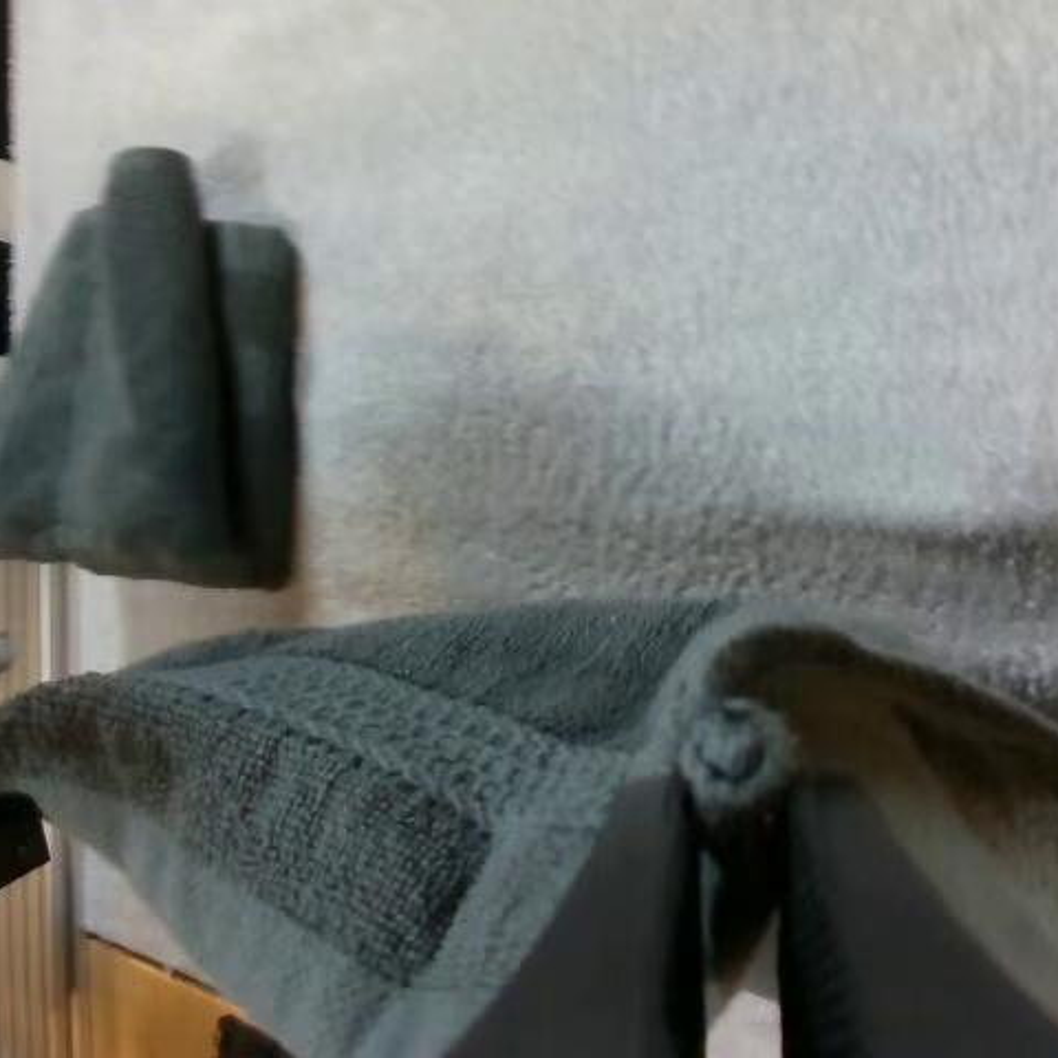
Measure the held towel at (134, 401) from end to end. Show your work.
Physical span ≈ 16.9 cm
Edge pixels: (127, 577), (145, 148)
Span in the image = √((145 − 127)² + (577 − 148)²) = 429 px
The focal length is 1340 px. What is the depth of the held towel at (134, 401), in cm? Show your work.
Distance = focal length × physical span ÷ span in the image = 1340 × 16.9 ÷ 429 = 52.8 cm
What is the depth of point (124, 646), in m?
0.645
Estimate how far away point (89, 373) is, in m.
0.559
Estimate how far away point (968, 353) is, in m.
0.357
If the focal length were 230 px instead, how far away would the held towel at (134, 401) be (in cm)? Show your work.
Distance = focal length × physical span ÷ span in the image = 230 × 16.9 ÷ 429 = 9.1 cm
